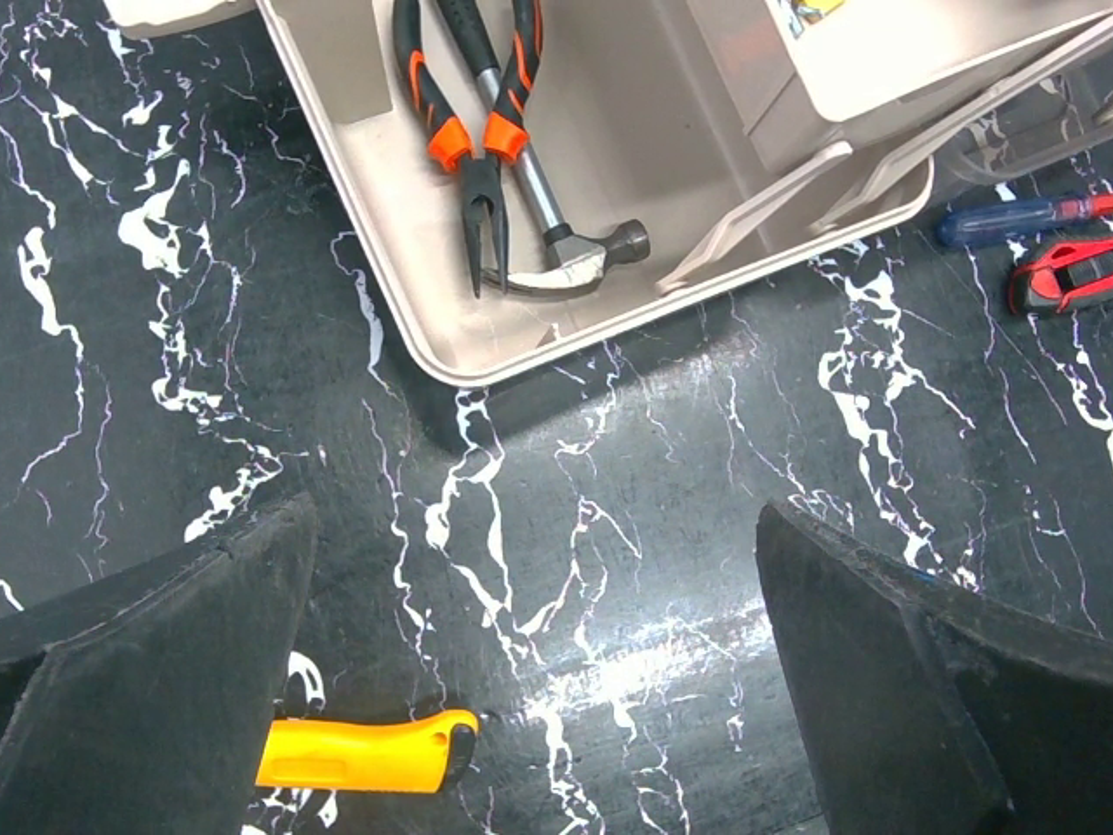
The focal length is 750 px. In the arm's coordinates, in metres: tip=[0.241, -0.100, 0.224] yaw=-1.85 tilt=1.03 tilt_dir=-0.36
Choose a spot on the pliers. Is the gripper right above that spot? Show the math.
Pliers: pixel (505, 140)
Going straight down, the gripper lands at: (477, 528)
Gap right in the picture: about 0.008 m
Gap up in the picture: about 0.177 m
Picture right, in the arm's axes = (cos(yaw), sin(yaw)) = (cos(-1.85), sin(-1.85)) = (-0.276, -0.961)
Picture up, in the arm's axes = (-sin(yaw), cos(yaw)) = (0.961, -0.276)
Move = gap right * picture right + gap up * picture up = 0.008 * (-0.276, -0.961) + 0.177 * (0.961, -0.276) = (0.168, -0.057) m
New position = tip + move = (0.241, -0.100) + (0.168, -0.057) = (0.409, -0.157) m
Length of the move = sqrt(0.168^2 + (-0.057)^2) = 0.177 m
Lined up (within 0.02 m)? 0.177 >= 0.02, so no
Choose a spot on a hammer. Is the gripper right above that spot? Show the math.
Hammer: pixel (581, 260)
Going straight down, the gripper lands at: (477, 528)
Gap right in the picture: about 0.047 m
Gap up in the picture: about 0.127 m
Picture right, in the arm's axes = (cos(yaw), sin(yaw)) = (cos(-1.85), sin(-1.85)) = (-0.276, -0.961)
Picture up, in the arm's axes = (-sin(yaw), cos(yaw)) = (0.961, -0.276)
Move = gap right * picture right + gap up * picture up = 0.047 * (-0.276, -0.961) + 0.127 * (0.961, -0.276) = (0.109, -0.080) m
New position = tip + move = (0.241, -0.100) + (0.109, -0.080) = (0.350, -0.180) m
Length of the move = sqrt(0.109^2 + (-0.080)^2) = 0.135 m
Lined up (within 0.02 m)? 0.135 >= 0.02, so no
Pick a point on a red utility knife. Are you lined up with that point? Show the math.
Red utility knife: pixel (1082, 270)
Going straight down, the gripper lands at: (477, 528)
Gap right in the picture: about 0.321 m
Gap up in the picture: about 0.137 m
Picture right, in the arm's axes = (cos(yaw), sin(yaw)) = (cos(-1.85), sin(-1.85)) = (-0.276, -0.961)
Picture up, in the arm's axes = (-sin(yaw), cos(yaw)) = (0.961, -0.276)
Move = gap right * picture right + gap up * picture up = 0.321 * (-0.276, -0.961) + 0.137 * (0.961, -0.276) = (0.043, -0.346) m
New position = tip + move = (0.241, -0.100) + (0.043, -0.346) = (0.284, -0.446) m
Length of the move = sqrt(0.043^2 + (-0.346)^2) = 0.349 m
Lined up (within 0.02 m)? 0.349 >= 0.02, so no
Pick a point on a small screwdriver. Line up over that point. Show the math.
Small screwdriver: pixel (974, 227)
Going straight down, the gripper lands at: (477, 528)
Gap right in the picture: about 0.263 m
Gap up in the picture: about 0.161 m
Picture right, in the arm's axes = (cos(yaw), sin(yaw)) = (cos(-1.85), sin(-1.85)) = (-0.276, -0.961)
Picture up, in the arm's axes = (-sin(yaw), cos(yaw)) = (0.961, -0.276)
Move = gap right * picture right + gap up * picture up = 0.263 * (-0.276, -0.961) + 0.161 * (0.961, -0.276) = (0.082, -0.297) m
New position = tip + move = (0.241, -0.100) + (0.082, -0.297) = (0.323, -0.397) m
Length of the move = sqrt(0.082^2 + (-0.297)^2) = 0.308 m
Lined up to begin with (within 0.02 m)? 0.308 >= 0.02, so no
